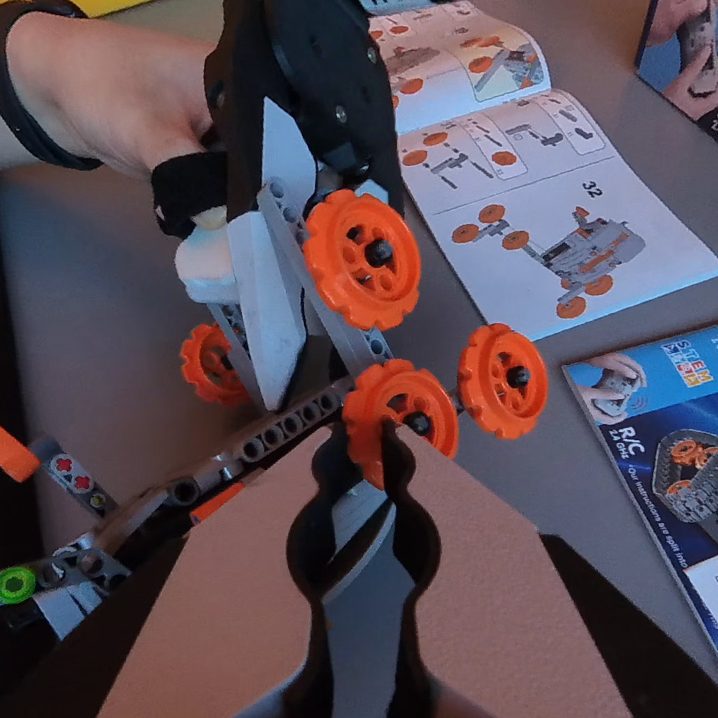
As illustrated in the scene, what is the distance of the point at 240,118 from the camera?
0.20 metres

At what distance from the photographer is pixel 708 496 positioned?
0.22 metres

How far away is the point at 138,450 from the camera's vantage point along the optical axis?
10.42 inches

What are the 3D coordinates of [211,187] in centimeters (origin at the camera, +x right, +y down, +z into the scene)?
(-5.1, -5.6, 21.2)

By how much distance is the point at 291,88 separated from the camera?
0.22 meters

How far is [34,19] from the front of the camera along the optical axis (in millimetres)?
282

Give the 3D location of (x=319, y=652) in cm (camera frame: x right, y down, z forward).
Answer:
(-0.5, 4.0, 6.9)

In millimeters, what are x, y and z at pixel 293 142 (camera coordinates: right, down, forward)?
(-22, -72, 216)

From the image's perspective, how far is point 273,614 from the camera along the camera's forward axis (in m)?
0.07

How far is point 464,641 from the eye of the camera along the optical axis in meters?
0.07

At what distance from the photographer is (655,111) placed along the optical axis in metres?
0.39

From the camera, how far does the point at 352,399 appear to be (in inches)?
5.96
